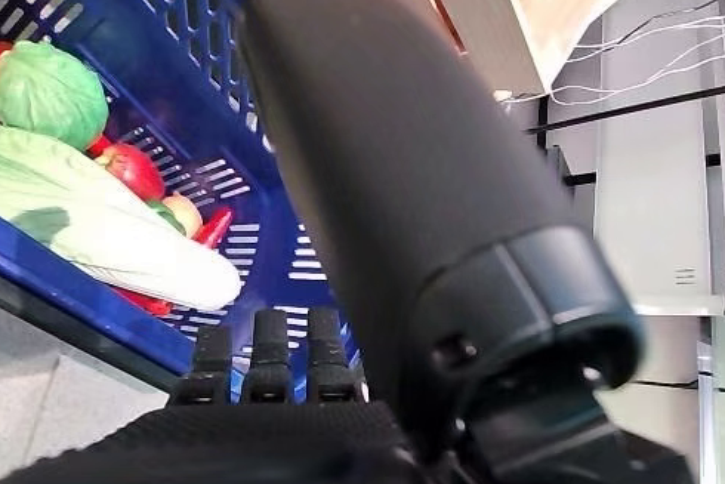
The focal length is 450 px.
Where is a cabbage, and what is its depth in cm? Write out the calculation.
Pixel: (43, 93)
Endpoints: (38, 132), (64, 52)
Span in the image = √((64 − 38)² + (132 − 52)²) = 84 px
Real span ≈ 7.5 cm
Depth = focal length × real span / span in the image = 450 × 7.5 / 84 = 40.2 cm
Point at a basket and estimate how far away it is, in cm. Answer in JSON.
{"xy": [138, 5], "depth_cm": 38.3}
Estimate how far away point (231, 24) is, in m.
0.378
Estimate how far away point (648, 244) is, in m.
1.368
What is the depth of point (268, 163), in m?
0.499
